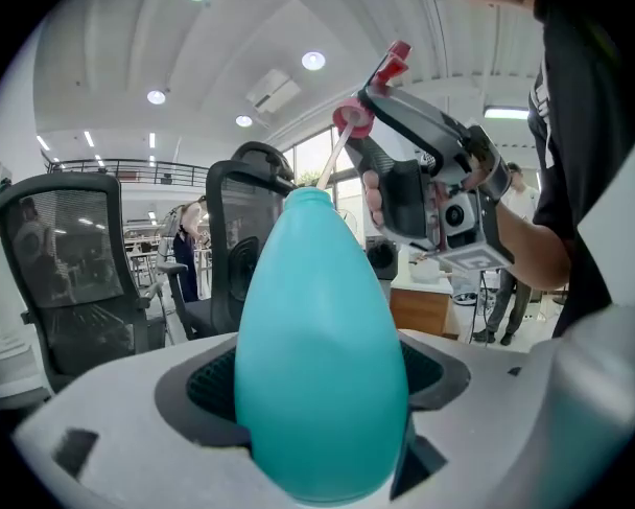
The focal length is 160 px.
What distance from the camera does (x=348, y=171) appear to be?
12.971 feet

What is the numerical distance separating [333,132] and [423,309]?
5.077m

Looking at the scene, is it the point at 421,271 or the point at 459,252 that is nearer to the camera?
the point at 459,252

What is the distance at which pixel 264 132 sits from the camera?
15.326 ft

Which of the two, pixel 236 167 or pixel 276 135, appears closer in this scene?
pixel 236 167

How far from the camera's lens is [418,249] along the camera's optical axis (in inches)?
5.57

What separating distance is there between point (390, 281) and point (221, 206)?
292.7 cm

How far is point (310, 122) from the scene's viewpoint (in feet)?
12.903

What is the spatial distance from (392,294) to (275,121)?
20.054 feet

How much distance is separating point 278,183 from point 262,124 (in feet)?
18.909

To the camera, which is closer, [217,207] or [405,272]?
[217,207]

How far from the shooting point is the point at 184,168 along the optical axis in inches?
145.23

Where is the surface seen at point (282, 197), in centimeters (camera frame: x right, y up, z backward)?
(-15.0, 24.7, -64.7)

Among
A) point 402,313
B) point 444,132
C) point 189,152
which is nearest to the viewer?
point 444,132

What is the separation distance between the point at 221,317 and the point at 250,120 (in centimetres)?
582.9

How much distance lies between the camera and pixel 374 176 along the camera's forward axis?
12.5cm

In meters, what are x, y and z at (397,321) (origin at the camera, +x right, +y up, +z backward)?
(0.582, -0.489, -1.026)

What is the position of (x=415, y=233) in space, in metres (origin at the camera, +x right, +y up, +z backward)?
(0.088, 0.019, -0.129)

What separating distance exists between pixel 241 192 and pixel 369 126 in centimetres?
48.7

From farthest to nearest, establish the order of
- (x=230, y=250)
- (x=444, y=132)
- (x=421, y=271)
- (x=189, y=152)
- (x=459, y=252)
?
(x=189, y=152), (x=421, y=271), (x=230, y=250), (x=459, y=252), (x=444, y=132)

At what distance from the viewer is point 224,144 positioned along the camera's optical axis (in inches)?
172.03

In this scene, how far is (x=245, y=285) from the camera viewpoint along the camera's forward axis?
1.919 feet

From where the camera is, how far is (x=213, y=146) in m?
4.144
